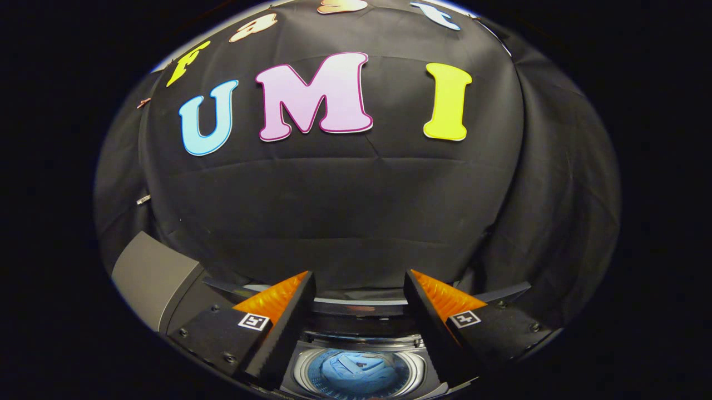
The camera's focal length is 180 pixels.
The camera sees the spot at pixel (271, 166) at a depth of 55.9 cm.
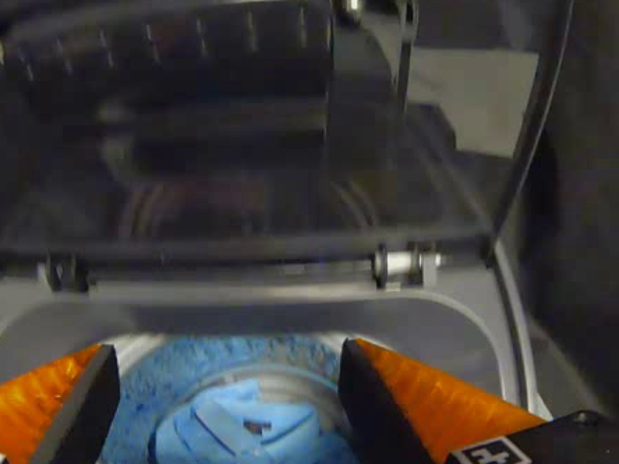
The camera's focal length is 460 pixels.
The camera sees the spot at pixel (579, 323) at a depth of 67.2 cm.
